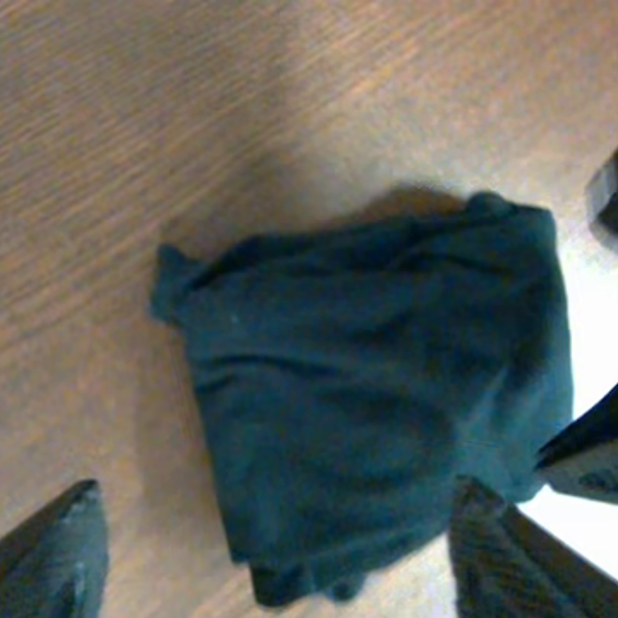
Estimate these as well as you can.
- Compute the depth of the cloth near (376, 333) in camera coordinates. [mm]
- Approximately 225 mm.
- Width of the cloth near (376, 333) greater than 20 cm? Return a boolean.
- False
